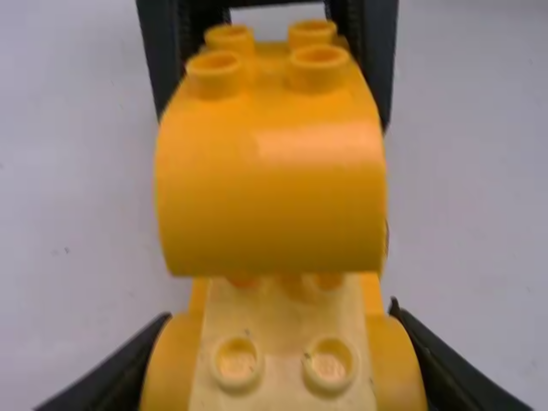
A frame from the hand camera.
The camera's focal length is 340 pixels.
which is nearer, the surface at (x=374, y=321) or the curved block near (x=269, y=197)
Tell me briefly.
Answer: The curved block near (x=269, y=197) is in front.
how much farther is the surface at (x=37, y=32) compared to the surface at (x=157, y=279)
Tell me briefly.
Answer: Around 12.4 cm deeper.
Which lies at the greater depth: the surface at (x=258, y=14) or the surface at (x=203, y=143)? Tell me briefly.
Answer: That would be the surface at (x=258, y=14).
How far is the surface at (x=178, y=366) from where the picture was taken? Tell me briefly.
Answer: 6.4 cm from the camera.
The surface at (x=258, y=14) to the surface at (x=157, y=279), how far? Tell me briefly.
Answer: 22.5 cm
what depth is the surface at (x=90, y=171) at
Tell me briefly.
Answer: 15.0 cm.
